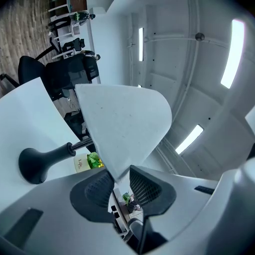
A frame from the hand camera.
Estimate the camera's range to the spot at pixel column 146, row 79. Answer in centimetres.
293.9 centimetres.

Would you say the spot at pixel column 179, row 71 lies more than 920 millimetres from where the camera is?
Yes.

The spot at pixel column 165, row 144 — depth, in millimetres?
3155 millimetres.

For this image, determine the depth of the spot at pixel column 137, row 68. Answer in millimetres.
3034 millimetres.

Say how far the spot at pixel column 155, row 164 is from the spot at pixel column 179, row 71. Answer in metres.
3.448 metres.

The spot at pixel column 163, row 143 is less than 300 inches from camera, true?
Yes.

